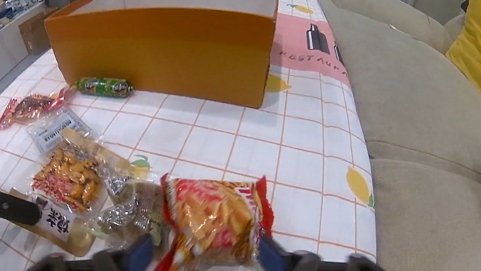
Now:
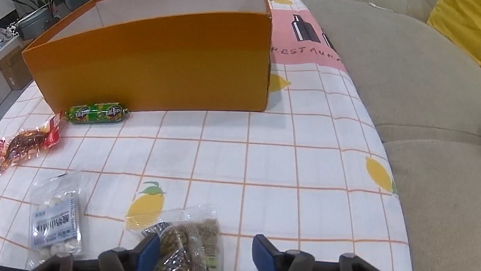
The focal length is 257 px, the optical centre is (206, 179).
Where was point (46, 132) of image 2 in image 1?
[55, 98]
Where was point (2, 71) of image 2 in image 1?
[22, 34]
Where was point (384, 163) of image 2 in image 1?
[366, 176]
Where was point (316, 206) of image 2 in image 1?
[289, 202]
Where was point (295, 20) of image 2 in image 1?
[311, 29]
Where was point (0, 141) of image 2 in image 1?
[11, 100]
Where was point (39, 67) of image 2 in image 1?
[58, 37]
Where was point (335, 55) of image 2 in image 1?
[341, 68]
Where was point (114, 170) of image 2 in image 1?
[110, 140]
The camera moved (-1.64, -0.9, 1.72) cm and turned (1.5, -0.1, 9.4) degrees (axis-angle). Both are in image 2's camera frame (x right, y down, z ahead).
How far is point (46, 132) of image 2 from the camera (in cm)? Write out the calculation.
In image 1: (55, 98)
Lens distortion: too large to triangulate
Estimated depth ≈ 28.7 cm
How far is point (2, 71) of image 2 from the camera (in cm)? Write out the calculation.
In image 1: (22, 34)
Lens distortion: too large to triangulate
Estimated depth ≈ 116.9 cm
